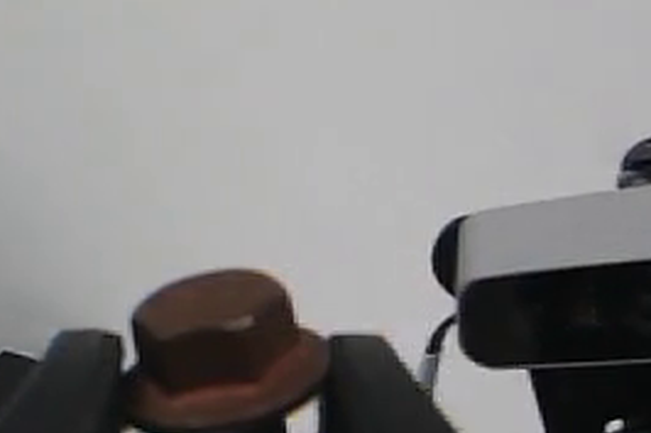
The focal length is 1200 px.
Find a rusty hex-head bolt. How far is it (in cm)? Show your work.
Position in the image: (226, 353)
Endpoints: (137, 368), (307, 331)
Apparent span = √((307 − 137)² + (368 − 331)²) = 174 px
Actual span ≈ 1.6 cm
Depth = focal length × actual span / apparent span = 1200 × 1.6 / 174 = 11.0 cm
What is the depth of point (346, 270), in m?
0.72
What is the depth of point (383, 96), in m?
0.68
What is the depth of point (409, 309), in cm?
71.2
